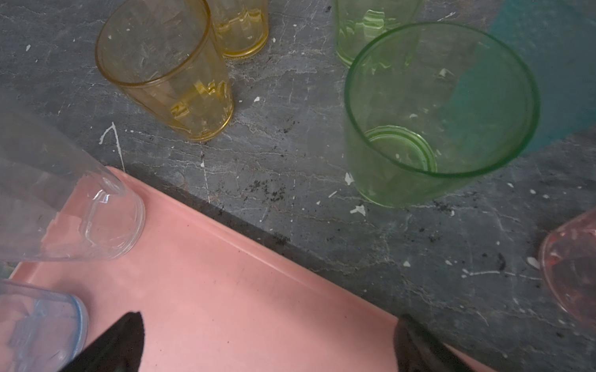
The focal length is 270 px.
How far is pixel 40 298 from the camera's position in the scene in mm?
172

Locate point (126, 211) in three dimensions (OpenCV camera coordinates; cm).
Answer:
(-13.6, 1.9, 19.8)

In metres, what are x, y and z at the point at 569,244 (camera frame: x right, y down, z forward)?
(0.148, 0.030, 0.167)

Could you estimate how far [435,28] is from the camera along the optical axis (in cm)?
14.6

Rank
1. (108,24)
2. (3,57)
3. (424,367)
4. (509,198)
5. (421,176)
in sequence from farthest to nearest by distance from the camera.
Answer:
1. (3,57)
2. (509,198)
3. (108,24)
4. (421,176)
5. (424,367)

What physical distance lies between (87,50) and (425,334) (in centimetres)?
41.0

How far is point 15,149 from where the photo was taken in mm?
107

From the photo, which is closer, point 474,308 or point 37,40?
point 474,308

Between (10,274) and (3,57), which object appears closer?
(10,274)

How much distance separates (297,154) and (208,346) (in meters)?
0.151

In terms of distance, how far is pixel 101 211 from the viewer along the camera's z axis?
6.64 inches

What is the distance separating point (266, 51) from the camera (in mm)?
267

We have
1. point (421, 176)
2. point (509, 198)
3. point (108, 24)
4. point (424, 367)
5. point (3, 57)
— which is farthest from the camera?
point (3, 57)

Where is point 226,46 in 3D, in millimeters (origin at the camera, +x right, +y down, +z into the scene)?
(-71, -131, 252)

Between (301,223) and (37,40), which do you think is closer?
(301,223)

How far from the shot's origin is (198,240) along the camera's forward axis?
0.683 ft

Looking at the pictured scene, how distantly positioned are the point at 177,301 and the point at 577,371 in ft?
0.817

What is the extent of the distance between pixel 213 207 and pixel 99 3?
0.328 meters

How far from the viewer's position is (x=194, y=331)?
0.189m

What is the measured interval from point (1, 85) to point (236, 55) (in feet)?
1.011

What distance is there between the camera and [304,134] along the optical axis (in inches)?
9.21

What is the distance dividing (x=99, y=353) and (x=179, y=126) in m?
0.168

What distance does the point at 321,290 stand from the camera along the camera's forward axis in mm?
191
